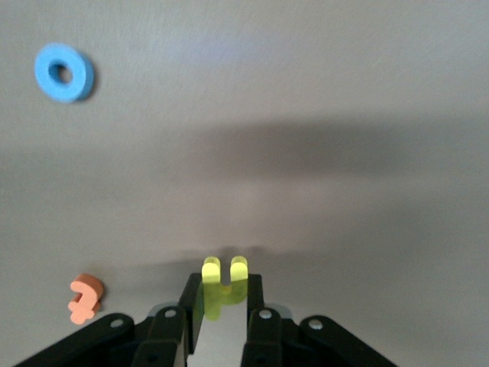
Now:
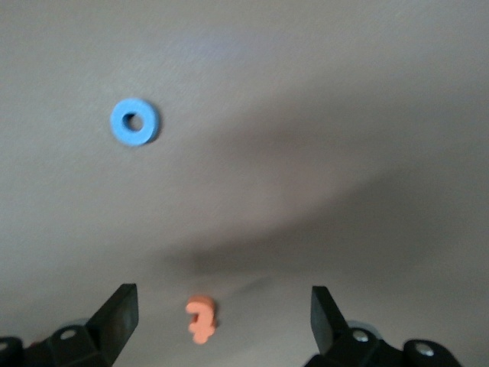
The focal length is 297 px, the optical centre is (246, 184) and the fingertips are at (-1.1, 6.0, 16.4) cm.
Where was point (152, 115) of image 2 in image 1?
[83, 74]
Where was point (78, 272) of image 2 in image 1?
out of view
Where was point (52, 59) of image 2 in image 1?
out of view
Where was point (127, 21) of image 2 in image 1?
out of view
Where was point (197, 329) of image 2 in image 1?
[77, 308]
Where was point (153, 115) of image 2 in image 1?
[85, 74]
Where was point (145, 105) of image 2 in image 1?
[78, 60]
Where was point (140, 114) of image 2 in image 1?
[70, 67]
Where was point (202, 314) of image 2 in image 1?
[86, 296]
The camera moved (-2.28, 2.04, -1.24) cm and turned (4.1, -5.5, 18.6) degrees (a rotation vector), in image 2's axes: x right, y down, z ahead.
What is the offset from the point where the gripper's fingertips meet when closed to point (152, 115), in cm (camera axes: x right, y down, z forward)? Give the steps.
In image 1: (83, 74)
Lens distortion: small
Without the rotation = (83, 74) rotated by (-4.1, 5.5, -18.6) degrees = (99, 151)
Parallax in x = 99 - 152 = -53 px
Pixels from centre = 99 - 246 = -147 px
Depth = (focal length * move right - pixels from centre * move ahead) / parallax = (297 * (-2.28) - (-147) * (-1.24)) / (-53) = (-677.16 - 182.28) / (-53) = -859.44 / (-53) = 16.2 cm
Right of the camera = (x - centre x) * depth / focal length = (152 - 246) * 16.2 / 297 = -5.1 cm
Down from the camera = (y - centre y) * depth / focal length = (115 - 184) * 16.2 / 297 = -3.8 cm
From the fingertips = (right, down, depth) - fingertips = (-5.1, -3.8, 16.2) - (-1.1, 6.0, 16.4) = (-4.0, -9.8, -0.2) cm
Between the fingers? no
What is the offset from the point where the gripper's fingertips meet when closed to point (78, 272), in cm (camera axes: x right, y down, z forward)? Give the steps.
In image 1: out of view, so can't triangulate
Estimated depth ~ 19.0 cm
Right of the camera ~ -10.9 cm
Down from the camera ~ 5.7 cm
From the fingertips = (right, down, depth) - fingertips = (-10.9, 5.7, 19.0) - (-1.1, 6.0, 16.4) = (-9.8, -0.3, 2.6) cm
Between the fingers? no
